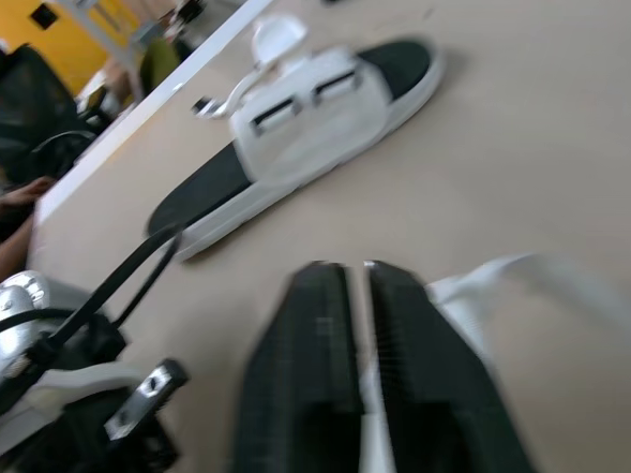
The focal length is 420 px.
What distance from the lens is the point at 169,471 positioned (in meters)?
0.24

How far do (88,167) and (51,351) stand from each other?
1.915 ft

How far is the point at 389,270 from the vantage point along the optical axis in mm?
87

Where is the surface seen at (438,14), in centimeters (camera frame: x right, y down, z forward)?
(11.7, -21.2, 39.6)

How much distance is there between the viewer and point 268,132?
0.996ft

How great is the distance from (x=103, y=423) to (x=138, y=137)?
52.1 centimetres

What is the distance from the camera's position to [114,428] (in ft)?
0.63

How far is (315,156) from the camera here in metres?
0.32

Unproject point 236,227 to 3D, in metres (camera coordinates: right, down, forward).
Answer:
(-0.066, -0.007, 0.346)

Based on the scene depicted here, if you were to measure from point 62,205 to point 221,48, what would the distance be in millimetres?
354

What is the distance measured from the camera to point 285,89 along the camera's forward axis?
0.30 metres

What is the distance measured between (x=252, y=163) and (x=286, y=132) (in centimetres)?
3.5

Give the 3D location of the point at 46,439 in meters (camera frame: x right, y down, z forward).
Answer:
(-0.121, 0.091, 0.185)

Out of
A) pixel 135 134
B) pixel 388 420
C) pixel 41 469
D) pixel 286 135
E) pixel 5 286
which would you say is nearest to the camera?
pixel 388 420

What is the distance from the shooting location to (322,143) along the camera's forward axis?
0.32 metres

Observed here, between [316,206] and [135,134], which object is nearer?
[316,206]

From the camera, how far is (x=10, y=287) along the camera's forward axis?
237 millimetres

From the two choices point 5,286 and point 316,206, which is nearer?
point 5,286

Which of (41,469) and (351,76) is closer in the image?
(41,469)

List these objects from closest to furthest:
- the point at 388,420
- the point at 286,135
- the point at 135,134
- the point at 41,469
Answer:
the point at 388,420
the point at 41,469
the point at 286,135
the point at 135,134

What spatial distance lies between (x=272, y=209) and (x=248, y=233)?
0.03 meters

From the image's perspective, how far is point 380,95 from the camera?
12.04 inches

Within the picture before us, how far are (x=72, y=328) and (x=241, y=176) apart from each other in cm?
19.5
